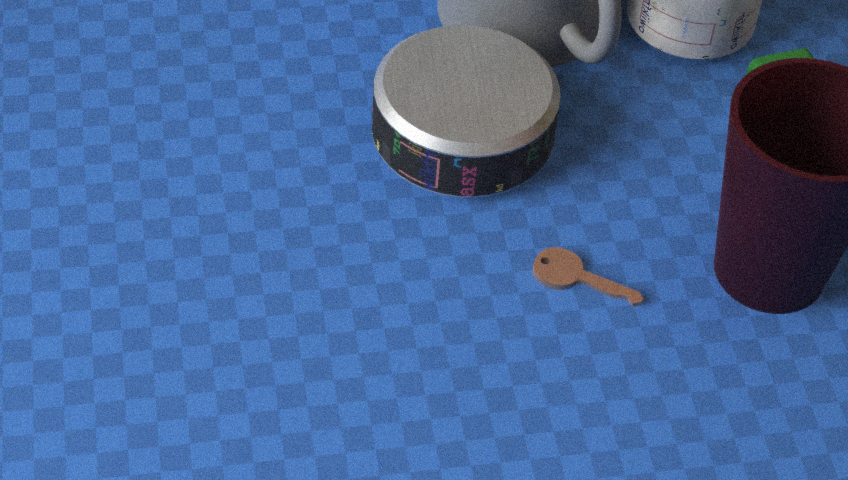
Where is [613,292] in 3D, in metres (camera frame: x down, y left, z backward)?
(0.023, -0.082, -0.737)

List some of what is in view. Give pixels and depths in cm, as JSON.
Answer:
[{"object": "key", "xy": [572, 273], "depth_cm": 74.2}]

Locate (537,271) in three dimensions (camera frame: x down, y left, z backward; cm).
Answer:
(1.4, -4.9, -74.2)

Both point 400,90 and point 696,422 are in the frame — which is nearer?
point 696,422

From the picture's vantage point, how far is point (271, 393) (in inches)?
27.40

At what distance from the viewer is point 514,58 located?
784mm

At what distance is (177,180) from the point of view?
2.529ft

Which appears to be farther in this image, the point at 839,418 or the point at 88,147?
the point at 88,147

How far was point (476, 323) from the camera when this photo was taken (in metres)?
0.726

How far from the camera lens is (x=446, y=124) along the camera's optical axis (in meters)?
0.754

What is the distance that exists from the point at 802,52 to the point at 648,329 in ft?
0.593

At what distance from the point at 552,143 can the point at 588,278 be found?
0.075 meters

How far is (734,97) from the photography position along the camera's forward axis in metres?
0.688

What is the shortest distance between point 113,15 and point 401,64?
0.522 feet

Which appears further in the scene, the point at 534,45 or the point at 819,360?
the point at 534,45

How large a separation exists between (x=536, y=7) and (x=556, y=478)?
23.9 cm

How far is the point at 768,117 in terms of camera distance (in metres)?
0.720

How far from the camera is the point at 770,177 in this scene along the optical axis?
2.197ft
